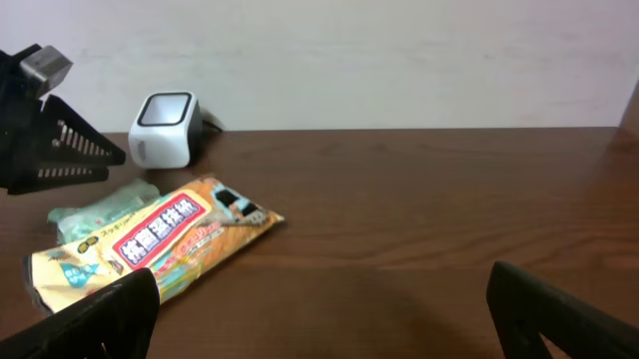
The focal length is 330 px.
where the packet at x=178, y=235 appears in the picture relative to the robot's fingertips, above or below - above
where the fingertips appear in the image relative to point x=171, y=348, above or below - above
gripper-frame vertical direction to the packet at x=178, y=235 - down
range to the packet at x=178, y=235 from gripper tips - 24.2 cm
